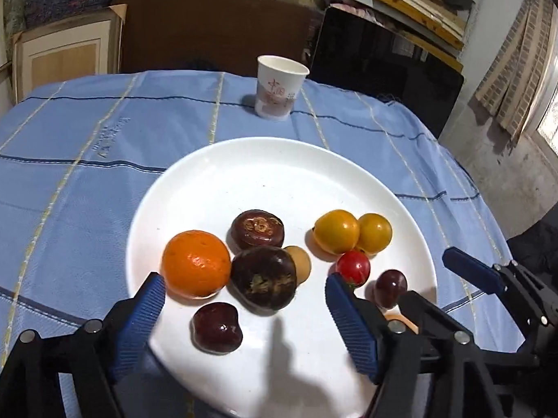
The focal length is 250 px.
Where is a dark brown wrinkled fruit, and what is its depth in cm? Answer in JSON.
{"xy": [263, 273], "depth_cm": 15.4}
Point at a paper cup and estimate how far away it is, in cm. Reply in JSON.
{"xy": [281, 77], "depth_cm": 28.9}
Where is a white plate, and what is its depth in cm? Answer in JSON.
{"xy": [292, 376], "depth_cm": 14.1}
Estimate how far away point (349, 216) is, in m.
0.191
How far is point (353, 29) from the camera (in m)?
0.813
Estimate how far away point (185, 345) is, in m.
0.129
